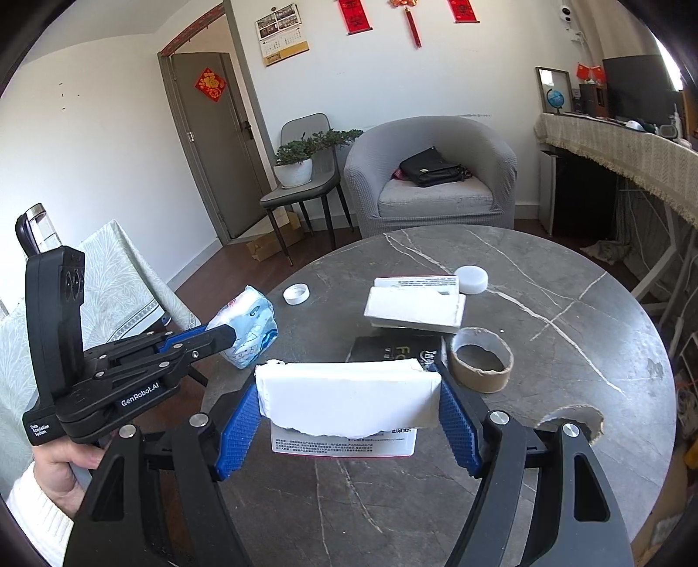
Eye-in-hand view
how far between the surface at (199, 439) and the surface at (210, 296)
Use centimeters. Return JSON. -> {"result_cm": 171.4}
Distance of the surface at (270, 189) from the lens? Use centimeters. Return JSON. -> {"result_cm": 276.0}
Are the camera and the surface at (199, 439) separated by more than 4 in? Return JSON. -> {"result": false}
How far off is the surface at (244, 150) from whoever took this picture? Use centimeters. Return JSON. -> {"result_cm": 233.9}
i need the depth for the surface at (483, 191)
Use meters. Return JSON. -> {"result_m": 0.923}
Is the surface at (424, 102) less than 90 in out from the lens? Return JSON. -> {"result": true}
